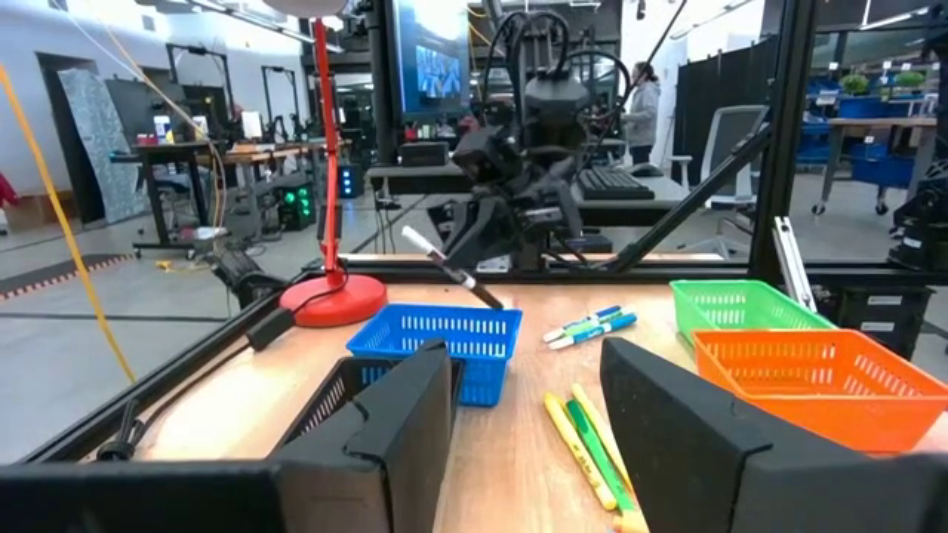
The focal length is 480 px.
Q: Which direction, right or left, do you sweep the green marker located at (584, 428) to get it closer to the gripper, as the camera sees it?
A: left
Q: Scanning the image from left to right, would you reach the green marker located at (584, 428) before or after the gripper?
A: after
